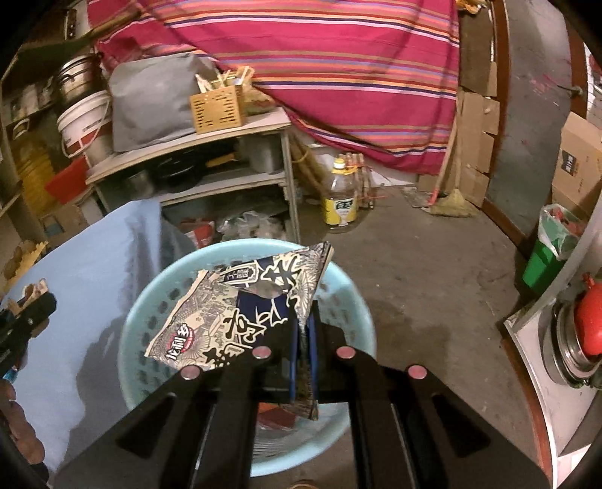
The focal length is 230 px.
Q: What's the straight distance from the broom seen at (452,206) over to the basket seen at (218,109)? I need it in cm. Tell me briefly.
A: Roughly 124.3 centimeters in a straight line.
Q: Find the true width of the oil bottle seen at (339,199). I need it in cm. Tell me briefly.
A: Approximately 15.0 centimeters.
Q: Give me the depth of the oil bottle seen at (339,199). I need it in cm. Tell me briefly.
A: Approximately 95.9 centimeters.
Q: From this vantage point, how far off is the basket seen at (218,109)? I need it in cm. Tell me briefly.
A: Maybe 56.3 centimeters.
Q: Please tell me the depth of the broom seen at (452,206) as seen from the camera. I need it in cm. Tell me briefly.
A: 110.8 centimeters or so.
